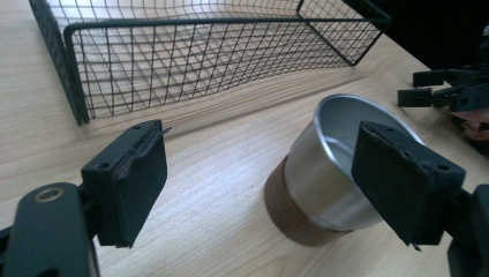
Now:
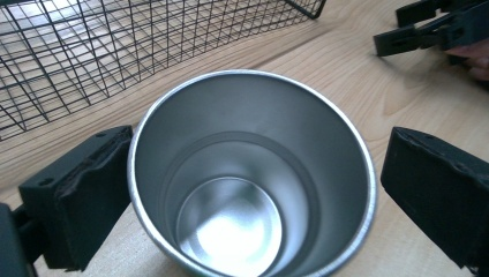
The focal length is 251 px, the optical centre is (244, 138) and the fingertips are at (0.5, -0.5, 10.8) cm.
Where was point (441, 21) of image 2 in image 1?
[452, 90]
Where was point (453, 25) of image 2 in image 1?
[461, 95]
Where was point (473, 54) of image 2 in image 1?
[470, 118]
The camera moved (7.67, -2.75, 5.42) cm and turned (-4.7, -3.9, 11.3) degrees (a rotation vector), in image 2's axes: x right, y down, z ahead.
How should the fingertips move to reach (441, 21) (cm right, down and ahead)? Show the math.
Match in image 1: (452, 90)
Lens distortion: small
With the camera's turn undone = (452, 90) rotated by (4.7, 3.9, -11.3) degrees = (472, 19)
Parallax in x = 472 − 441 = 31 px
Pixels from centre = 472 − 244 = 228 px
Depth = (focal length × move right − pixels from centre × move ahead) ÷ parallax = (251 × 7.67 − 228 × 5.42) ÷ 31 = (1925.17 − 1235.76) ÷ 31 = 689.41 ÷ 31 = 22.2 cm
Right of the camera = (x − centre x) × depth ÷ focal length = (441 − 244) × 22.2 ÷ 251 = 17.4 cm
Down from the camera = (y − centre y) × depth ÷ focal length = (21 − 138) × 22.2 ÷ 251 = -10.3 cm
From the fingertips = (right, down, depth) − fingertips = (17.4, -10.3, 22.2) − (0.5, -0.5, 10.8) = (16.9, -9.8, 11.4) cm
Is that point where the fingertips would close? no
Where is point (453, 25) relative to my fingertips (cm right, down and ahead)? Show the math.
Match in image 1: (461, 95)
Lens distortion: small
With the camera's turn undone = (461, 95) rotated by (4.7, 3.9, -11.3) degrees = (483, 22)
Parallax in x = 483 − 453 = 30 px
Pixels from centre = 483 − 244 = 239 px
Depth = (focal length × move right − pixels from centre × move ahead) ÷ parallax = (251 × 7.67 − 239 × 5.42) ÷ 30 = (1925.17 − 1295.38) ÷ 30 = 629.79 ÷ 30 = 21.0 cm
Right of the camera ≈ 17.7 cm
Down from the camera ≈ -9.5 cm
From the fingertips = (right, down, depth) − fingertips = (17.7, -9.5, 21.0) − (0.5, -0.5, 10.8) = (17.2, -9.0, 10.2) cm
Is that point where the fingertips would close? no
